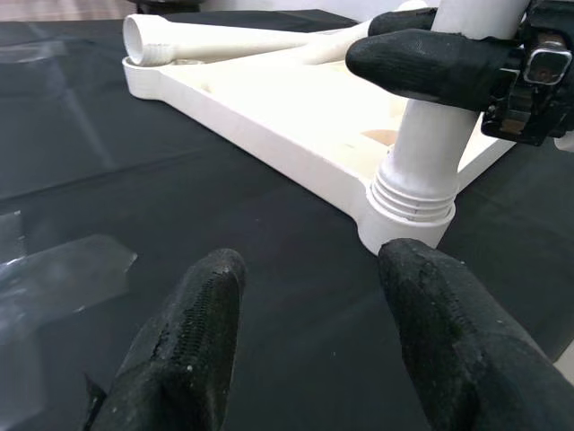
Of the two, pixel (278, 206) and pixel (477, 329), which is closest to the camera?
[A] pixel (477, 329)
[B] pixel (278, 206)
[A]
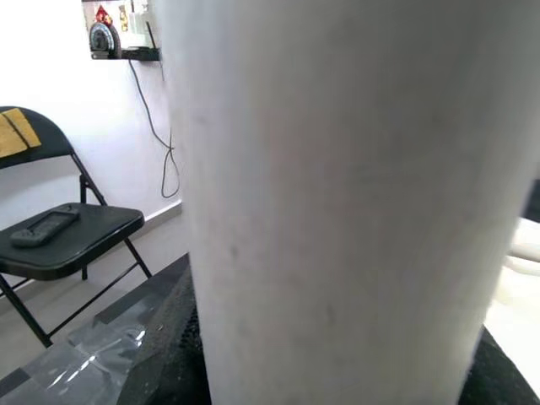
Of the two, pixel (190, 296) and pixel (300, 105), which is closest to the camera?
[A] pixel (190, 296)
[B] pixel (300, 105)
[B]
